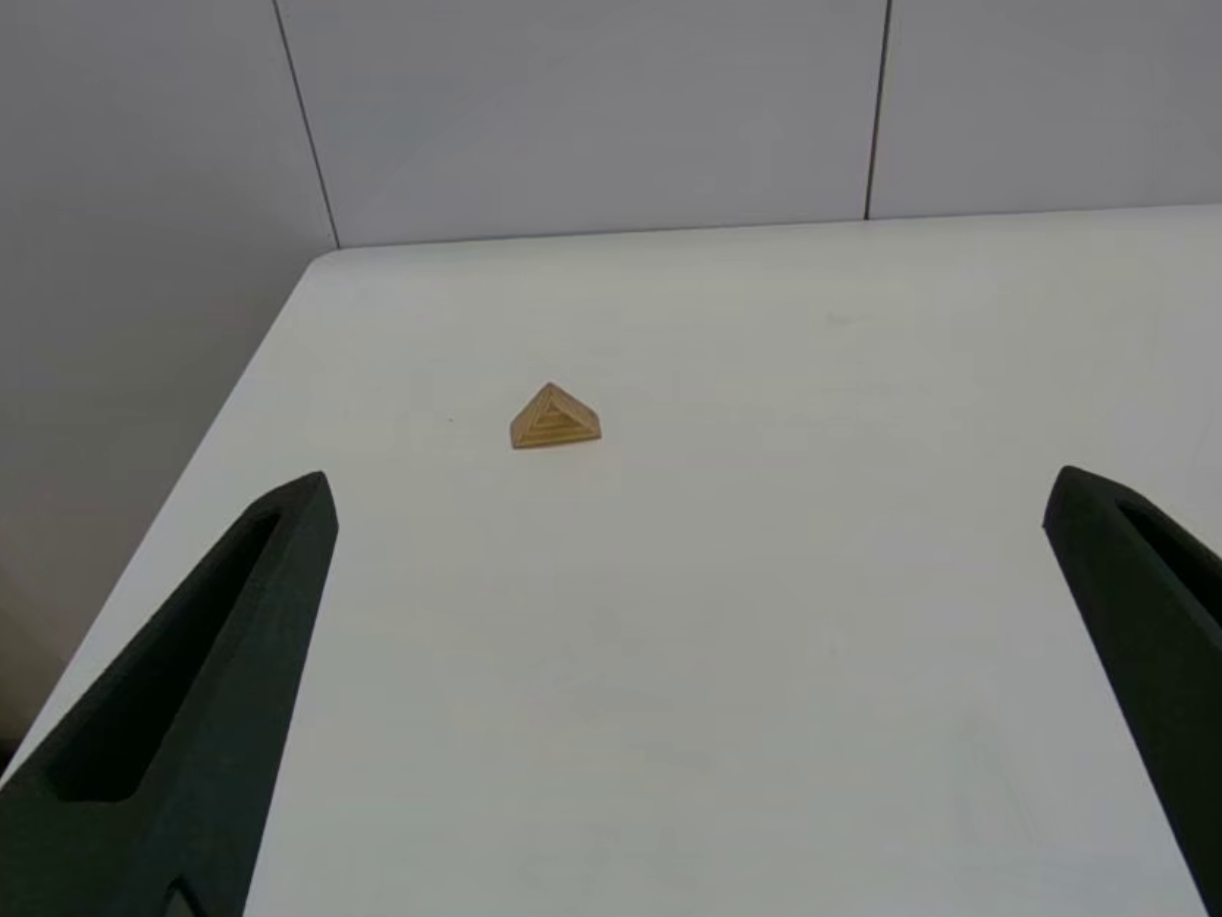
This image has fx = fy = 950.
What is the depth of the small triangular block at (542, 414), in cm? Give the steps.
Physical span ≈ 4.1 cm
Opposite edges: (516, 418), (591, 409)
Span in pixels = √((591 − 516)² + (418 − 409)²) = 76 px
Depth = focal length × physical span / span in pixels = 950 × 4.1 / 76 = 51.2 cm
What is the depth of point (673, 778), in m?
0.344
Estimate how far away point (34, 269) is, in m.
0.730
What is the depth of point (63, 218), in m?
0.703
